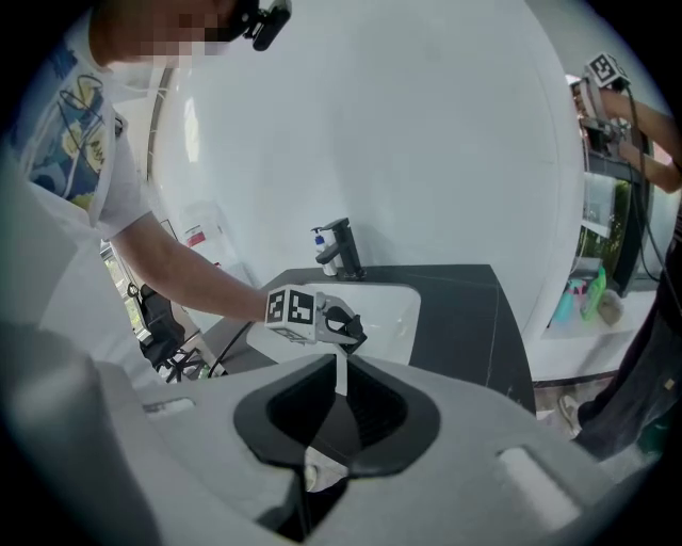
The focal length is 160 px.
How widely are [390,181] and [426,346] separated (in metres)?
0.388

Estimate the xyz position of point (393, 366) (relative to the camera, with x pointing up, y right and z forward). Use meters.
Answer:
(-0.053, 0.030, 0.083)

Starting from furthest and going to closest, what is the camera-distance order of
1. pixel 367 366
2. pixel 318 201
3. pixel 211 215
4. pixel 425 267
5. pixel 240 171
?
pixel 211 215 > pixel 240 171 > pixel 318 201 > pixel 425 267 > pixel 367 366

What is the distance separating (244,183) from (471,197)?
851mm

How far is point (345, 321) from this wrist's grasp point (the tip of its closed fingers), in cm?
25.0

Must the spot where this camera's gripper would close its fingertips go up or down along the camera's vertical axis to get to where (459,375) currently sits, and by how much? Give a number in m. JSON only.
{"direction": "down", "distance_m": 0.088}

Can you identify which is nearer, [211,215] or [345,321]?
[345,321]

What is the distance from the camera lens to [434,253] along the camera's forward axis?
1.377 ft

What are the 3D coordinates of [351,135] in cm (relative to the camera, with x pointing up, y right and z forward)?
(37.2, 2.5, 35.5)

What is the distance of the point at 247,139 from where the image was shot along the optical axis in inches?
19.19

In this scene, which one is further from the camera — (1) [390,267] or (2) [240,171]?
(2) [240,171]

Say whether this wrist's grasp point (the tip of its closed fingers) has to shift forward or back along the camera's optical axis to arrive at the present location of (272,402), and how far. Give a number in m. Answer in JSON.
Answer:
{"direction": "back", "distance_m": 0.056}

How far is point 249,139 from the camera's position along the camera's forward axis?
485mm

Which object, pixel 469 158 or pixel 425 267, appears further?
pixel 425 267

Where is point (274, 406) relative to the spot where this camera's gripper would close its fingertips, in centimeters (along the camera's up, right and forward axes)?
(0.1, -1.9, -5.7)

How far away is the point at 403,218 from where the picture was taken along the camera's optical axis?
1.359ft

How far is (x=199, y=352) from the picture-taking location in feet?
4.641

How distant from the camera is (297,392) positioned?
6.3 centimetres

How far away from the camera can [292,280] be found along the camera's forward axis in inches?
24.46

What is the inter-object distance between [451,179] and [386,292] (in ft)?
1.092

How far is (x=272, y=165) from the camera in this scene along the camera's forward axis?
510 millimetres

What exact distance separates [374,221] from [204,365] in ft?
5.942

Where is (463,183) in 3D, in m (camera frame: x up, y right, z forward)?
(0.212, 0.285, 0.296)

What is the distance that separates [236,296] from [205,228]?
0.865 meters

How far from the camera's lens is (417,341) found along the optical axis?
247 mm

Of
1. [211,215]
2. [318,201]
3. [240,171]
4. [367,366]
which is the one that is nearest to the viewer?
[367,366]

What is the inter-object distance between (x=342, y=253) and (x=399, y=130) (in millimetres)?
362
